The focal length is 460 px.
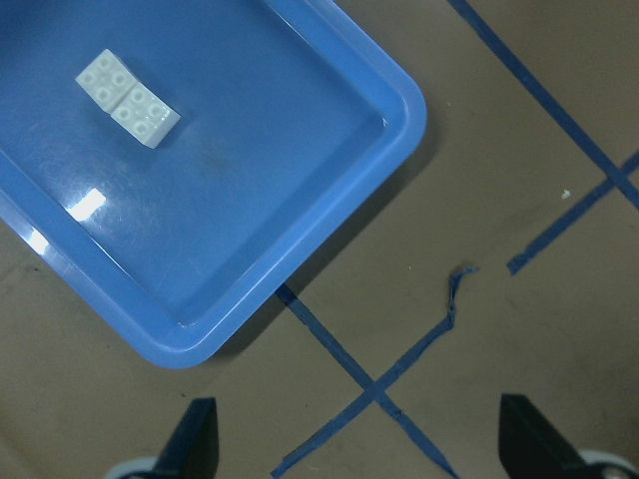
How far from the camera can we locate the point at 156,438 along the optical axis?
35.2 centimetres

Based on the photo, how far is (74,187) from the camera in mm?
349

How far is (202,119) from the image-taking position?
1.133 ft

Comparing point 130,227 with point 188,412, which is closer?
point 188,412

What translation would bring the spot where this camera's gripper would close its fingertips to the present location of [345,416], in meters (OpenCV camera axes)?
(0.005, 0.076, 0.188)

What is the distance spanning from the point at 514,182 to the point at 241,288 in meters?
0.21

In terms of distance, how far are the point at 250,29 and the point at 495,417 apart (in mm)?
343

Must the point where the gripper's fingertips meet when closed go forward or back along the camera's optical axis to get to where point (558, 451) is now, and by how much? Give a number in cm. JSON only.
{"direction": "back", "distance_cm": 4.8}

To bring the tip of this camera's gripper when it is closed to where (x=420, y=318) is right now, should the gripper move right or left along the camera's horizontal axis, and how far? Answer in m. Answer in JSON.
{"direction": "right", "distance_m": 0.060}

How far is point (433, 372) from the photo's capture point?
0.34 metres

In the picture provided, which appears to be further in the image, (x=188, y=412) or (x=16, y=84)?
(x=16, y=84)

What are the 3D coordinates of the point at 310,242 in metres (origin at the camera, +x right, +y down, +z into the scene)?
(-0.011, 0.005, 0.313)

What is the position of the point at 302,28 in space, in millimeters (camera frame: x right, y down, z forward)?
(-17, -150, 334)

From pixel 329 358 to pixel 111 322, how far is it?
15.8 centimetres

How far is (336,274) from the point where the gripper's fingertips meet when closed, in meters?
0.19

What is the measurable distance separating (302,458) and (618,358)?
0.25m

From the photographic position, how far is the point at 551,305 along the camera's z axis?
34.2 centimetres

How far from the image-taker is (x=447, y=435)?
0.35 meters

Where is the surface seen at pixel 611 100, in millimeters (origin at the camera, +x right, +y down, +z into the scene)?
(210, -100, 338)

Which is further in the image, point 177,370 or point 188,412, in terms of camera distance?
point 177,370

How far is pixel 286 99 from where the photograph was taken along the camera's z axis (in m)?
0.34

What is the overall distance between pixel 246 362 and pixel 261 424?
48 millimetres

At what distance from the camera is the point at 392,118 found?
32.7 centimetres

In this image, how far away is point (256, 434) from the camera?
13.77 inches

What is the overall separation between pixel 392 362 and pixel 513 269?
11.3 centimetres
